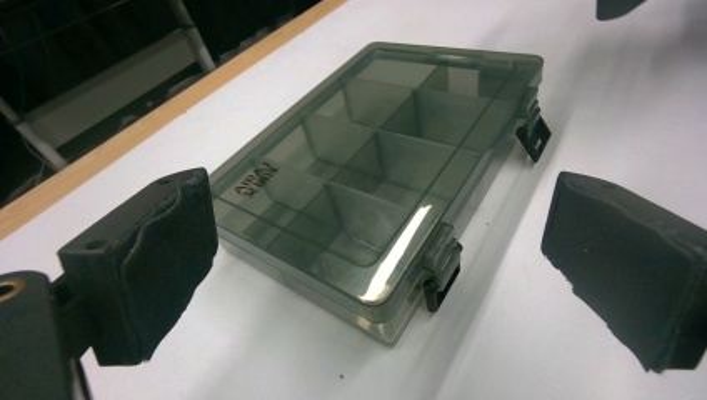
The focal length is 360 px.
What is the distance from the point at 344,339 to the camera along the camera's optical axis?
0.174 metres

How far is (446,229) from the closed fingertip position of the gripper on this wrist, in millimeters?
53

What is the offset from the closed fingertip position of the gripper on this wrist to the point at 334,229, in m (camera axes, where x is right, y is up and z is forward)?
(-0.021, -0.011, 0.097)

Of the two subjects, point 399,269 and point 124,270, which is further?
point 399,269

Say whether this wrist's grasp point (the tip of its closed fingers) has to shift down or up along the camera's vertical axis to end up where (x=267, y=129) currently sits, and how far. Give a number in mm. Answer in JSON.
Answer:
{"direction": "up", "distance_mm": 53}

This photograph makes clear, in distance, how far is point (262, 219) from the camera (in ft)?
0.590

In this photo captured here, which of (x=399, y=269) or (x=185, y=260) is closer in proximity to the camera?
(x=185, y=260)

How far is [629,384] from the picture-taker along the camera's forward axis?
0.138m

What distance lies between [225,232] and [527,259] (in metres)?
0.155

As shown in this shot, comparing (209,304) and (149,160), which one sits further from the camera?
(149,160)

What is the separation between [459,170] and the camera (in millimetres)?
175

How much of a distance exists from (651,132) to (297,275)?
23.7cm

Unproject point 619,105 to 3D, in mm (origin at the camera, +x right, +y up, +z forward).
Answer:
(188, 65, 251)

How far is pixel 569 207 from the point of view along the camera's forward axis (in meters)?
0.085

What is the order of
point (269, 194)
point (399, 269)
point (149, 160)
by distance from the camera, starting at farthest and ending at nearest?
point (149, 160) > point (269, 194) > point (399, 269)

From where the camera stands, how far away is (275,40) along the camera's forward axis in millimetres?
533

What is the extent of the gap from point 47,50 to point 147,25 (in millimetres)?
397

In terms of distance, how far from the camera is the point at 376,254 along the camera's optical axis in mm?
150

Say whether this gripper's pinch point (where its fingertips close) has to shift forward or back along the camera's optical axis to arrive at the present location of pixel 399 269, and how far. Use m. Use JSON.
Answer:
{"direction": "forward", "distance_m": 0.031}

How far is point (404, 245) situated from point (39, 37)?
1725 mm

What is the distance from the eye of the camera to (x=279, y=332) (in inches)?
7.21

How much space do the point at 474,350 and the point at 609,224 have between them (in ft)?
0.339

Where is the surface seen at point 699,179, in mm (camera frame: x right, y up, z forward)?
(190, 11, 196)

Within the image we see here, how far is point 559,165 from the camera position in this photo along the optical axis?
0.223 m

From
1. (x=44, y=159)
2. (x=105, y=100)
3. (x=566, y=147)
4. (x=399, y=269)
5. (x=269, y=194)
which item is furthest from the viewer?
(x=105, y=100)

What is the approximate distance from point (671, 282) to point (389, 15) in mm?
480

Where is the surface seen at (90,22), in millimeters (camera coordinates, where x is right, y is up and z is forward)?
(-1025, 695, 1406)
